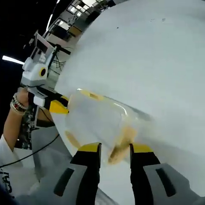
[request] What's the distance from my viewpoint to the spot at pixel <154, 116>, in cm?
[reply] 14.8 centimeters
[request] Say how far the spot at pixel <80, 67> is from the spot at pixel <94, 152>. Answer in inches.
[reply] 16.2 inches
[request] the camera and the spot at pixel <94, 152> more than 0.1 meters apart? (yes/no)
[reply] No
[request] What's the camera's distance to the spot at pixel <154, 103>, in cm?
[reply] 15.3 centimeters
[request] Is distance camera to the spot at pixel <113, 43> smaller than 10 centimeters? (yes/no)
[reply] No
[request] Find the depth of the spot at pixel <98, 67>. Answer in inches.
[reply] 12.1 inches
